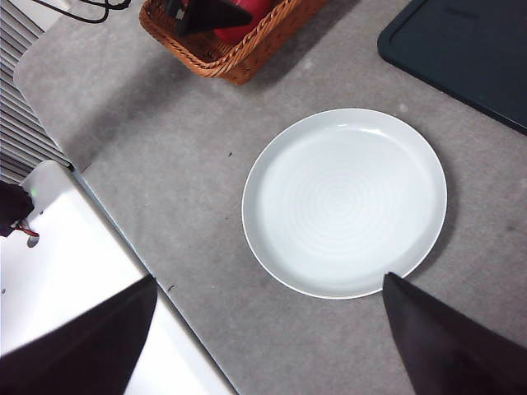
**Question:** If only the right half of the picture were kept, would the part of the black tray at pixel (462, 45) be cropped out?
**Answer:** No

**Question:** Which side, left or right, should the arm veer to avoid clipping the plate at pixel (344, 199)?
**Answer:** Left

